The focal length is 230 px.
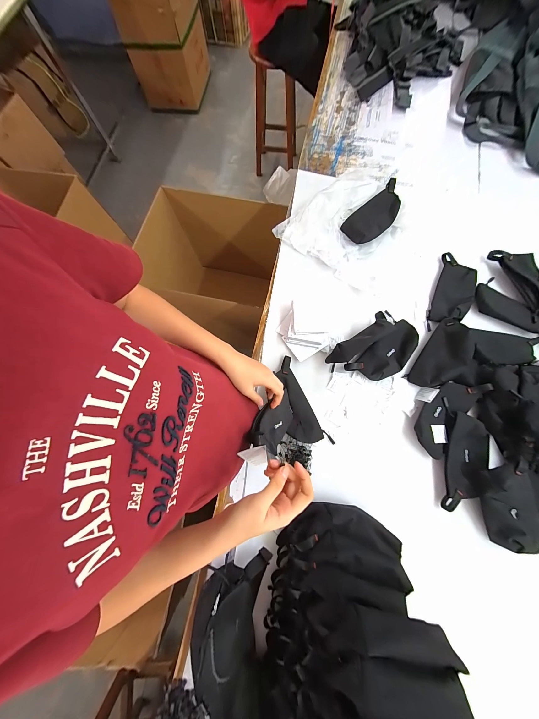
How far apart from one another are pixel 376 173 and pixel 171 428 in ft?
3.43

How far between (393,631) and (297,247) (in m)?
0.82

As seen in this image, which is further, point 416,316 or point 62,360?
point 416,316

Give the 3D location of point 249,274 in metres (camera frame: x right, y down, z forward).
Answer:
(-0.131, -0.550, 1.462)

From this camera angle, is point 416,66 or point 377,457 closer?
point 377,457

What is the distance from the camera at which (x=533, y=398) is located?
49.9cm

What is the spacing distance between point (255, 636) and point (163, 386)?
0.57 metres

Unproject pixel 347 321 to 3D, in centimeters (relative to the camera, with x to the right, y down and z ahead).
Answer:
(21.9, -10.8, 63.4)

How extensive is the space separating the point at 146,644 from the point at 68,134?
300.5 centimetres

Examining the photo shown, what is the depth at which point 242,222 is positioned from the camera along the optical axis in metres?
1.09

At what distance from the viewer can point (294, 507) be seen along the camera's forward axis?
287 mm

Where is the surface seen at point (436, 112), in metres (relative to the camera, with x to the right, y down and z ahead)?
(0.664, -0.982, 0.904)

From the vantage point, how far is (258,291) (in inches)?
60.23

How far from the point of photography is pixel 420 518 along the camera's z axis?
51.1 centimetres

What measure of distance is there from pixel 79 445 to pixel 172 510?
134mm

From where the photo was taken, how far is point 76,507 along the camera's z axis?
0.17 m

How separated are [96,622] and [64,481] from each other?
0.18m

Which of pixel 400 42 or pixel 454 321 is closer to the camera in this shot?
pixel 454 321

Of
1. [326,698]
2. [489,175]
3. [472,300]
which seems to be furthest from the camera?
[489,175]

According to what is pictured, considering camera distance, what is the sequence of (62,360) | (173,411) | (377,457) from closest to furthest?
(62,360), (173,411), (377,457)

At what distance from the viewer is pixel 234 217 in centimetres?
106.5

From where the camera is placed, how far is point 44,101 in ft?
5.40

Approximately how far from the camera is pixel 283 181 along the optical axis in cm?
116.9
